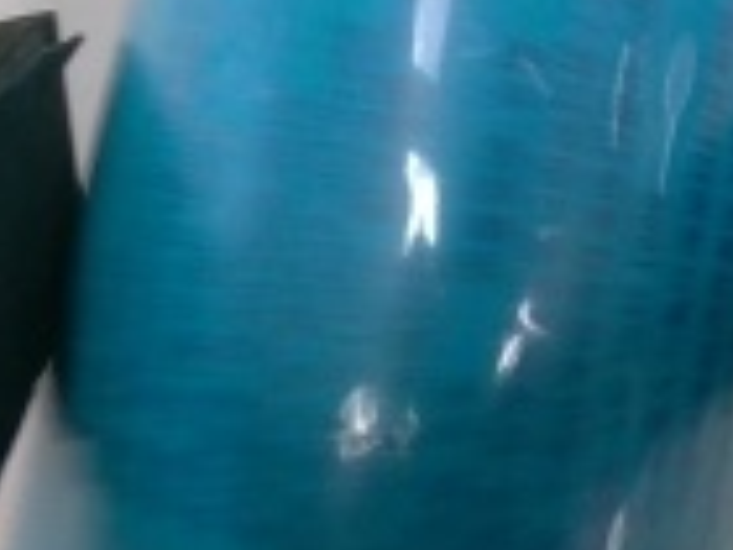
| the spot at pixel [520, 196] range from camera | 8.2 centimetres |
| 3D dist the spot at pixel [531, 2] to the spot at pixel [557, 138] | 1.0 centimetres |
| distance from camera to the spot at pixel [557, 138] | 8.2 centimetres |
